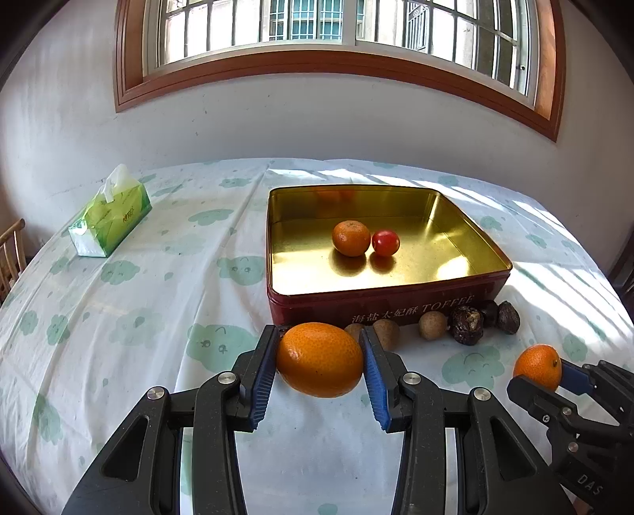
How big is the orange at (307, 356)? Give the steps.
Real span ≈ 4.0 cm
Edge pixels: (277, 348), (363, 372)
Span in pixels = √((363 − 277)² + (372 − 348)²) = 89 px
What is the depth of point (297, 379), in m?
0.098
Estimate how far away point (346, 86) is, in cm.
49.9
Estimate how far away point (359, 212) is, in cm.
32.2
